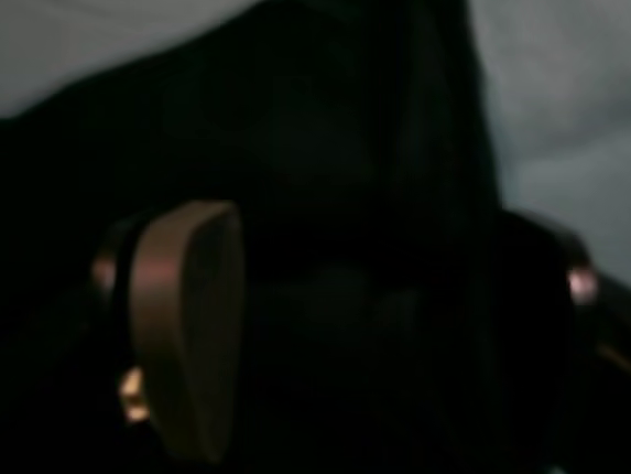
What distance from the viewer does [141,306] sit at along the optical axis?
0.082 meters

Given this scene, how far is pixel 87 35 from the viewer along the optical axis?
0.230 meters

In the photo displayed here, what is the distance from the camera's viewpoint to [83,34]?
0.757 feet

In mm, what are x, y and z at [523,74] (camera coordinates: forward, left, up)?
(153, -53, 41)

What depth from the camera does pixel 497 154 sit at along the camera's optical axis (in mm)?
147

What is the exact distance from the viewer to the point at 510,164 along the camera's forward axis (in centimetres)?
14.8

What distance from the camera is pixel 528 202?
14.8 centimetres

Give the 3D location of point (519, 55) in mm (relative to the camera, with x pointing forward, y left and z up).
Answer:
(155, -53, 46)

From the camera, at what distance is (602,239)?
13.9 centimetres

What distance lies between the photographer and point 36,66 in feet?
0.782

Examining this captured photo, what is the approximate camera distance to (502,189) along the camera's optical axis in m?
0.145
